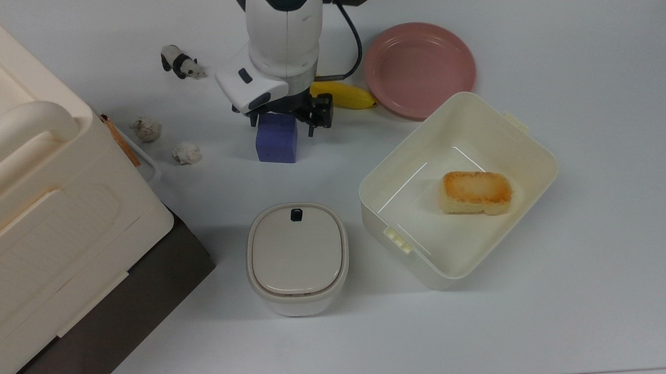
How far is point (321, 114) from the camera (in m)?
0.806
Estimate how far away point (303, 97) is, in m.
0.753
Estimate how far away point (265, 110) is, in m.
0.809
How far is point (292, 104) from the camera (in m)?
0.750
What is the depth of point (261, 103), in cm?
69.3
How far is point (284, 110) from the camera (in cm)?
76.0
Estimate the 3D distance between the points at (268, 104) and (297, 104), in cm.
4.0
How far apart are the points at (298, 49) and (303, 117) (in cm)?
20.4
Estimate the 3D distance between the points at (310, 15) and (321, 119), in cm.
25.5
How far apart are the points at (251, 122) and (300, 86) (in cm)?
18.7
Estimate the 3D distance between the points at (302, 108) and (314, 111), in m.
0.044
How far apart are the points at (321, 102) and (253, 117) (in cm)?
12.1
